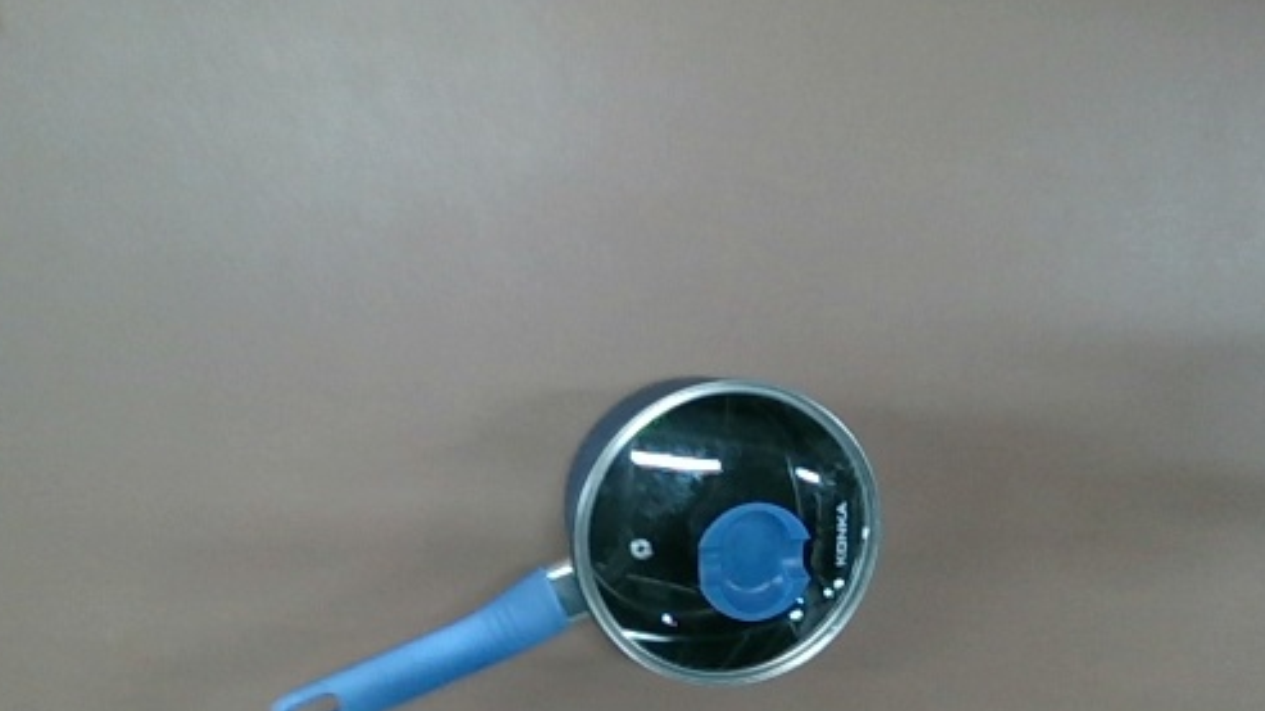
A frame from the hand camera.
**If a gripper carried one of them right in front of its camera, which would leave more of the scene visible, the round lid or the blue knob?**
the blue knob

**If the image is given a quarter turn counterclockwise, would the blue handle end up below or above the round lid?**
below

**The blue knob is bigger than the round lid in real life: true or false?**
false

**From the camera's viewpoint, on which side of the round lid is the blue handle located: left or right?**
left

